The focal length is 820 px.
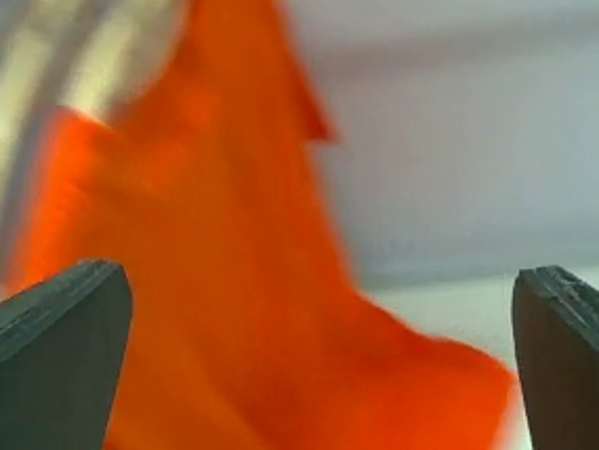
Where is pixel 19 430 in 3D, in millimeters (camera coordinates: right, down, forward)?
(-35, 26, 106)

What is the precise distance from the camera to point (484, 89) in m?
0.72

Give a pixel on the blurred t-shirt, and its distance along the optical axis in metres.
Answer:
(234, 194), 0.535 metres

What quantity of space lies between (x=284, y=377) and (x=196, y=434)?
164mm

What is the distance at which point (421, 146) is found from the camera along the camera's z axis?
0.77 meters

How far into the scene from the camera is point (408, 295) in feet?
2.69

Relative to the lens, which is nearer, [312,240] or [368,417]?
[312,240]

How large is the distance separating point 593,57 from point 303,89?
268 mm

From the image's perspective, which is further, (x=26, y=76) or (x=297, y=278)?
(x=297, y=278)

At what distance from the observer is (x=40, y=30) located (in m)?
0.39

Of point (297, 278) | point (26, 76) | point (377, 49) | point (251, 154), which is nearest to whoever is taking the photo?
point (26, 76)

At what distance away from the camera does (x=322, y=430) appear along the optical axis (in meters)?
0.68

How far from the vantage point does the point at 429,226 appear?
843mm

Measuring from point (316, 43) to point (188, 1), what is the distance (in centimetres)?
21.3

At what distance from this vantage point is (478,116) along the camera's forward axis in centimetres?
74.6

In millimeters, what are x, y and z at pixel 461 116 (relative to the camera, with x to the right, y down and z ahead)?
(149, -100, 745)

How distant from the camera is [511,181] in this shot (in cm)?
80.4

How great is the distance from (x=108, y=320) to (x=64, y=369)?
22 mm
